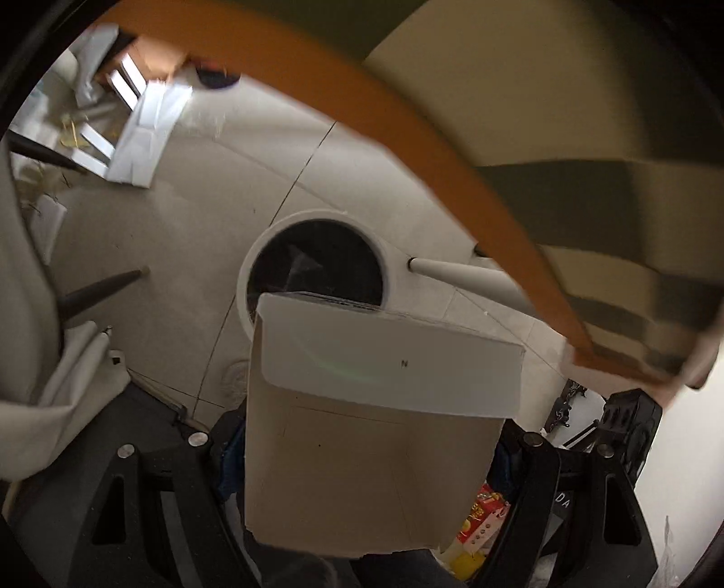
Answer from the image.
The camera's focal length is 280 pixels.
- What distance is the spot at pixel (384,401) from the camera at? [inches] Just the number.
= 2.4
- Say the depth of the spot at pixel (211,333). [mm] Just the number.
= 571
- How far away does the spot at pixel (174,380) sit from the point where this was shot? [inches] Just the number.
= 21.5
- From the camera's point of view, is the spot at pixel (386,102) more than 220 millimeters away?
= No
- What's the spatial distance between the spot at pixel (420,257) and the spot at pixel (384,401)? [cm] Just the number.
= 74.2
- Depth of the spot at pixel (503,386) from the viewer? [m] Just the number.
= 0.064
